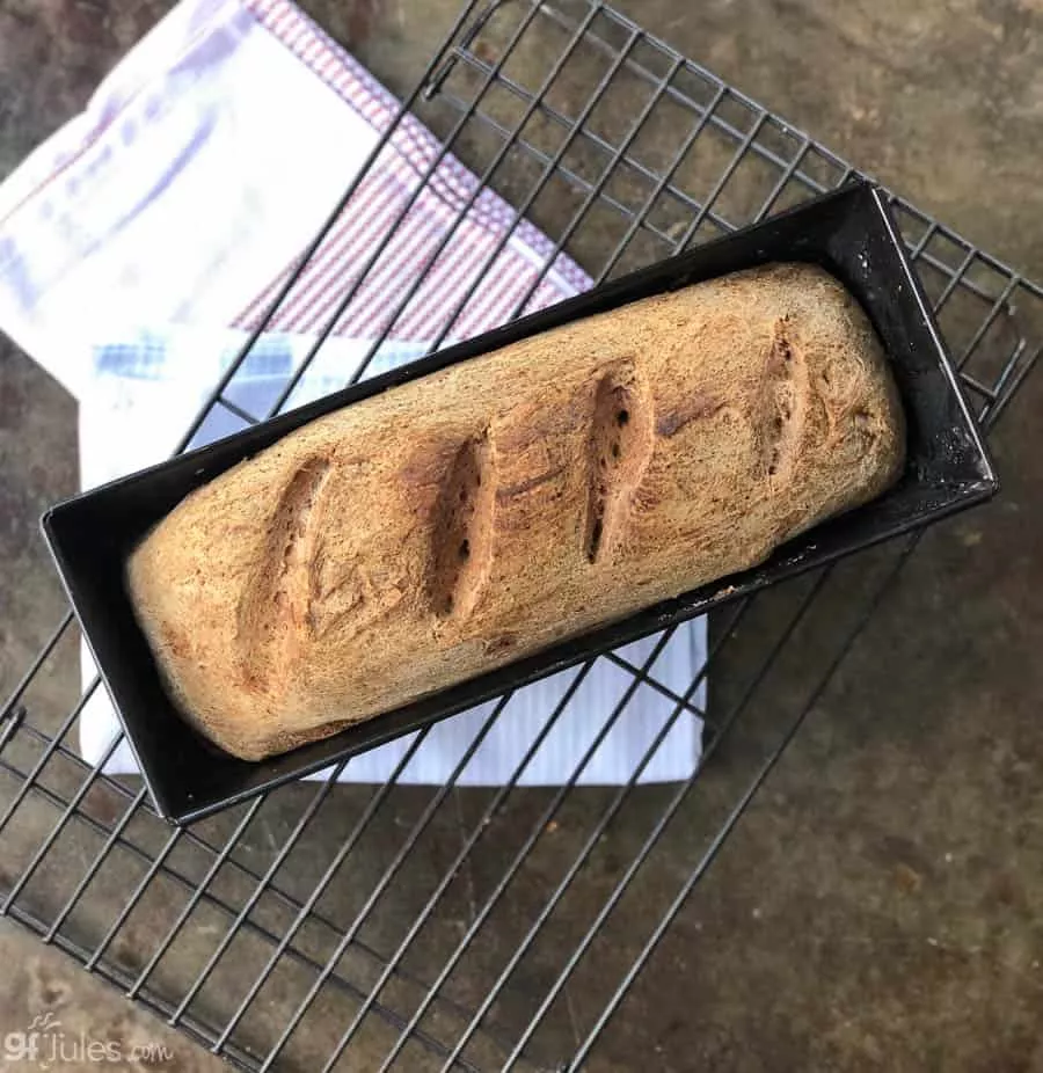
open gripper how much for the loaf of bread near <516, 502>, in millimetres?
95
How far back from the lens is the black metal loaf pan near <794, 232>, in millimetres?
542
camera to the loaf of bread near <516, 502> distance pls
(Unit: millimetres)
501
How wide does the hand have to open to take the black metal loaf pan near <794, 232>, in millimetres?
113
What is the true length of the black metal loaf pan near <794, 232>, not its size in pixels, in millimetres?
304
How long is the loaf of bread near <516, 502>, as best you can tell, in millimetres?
259
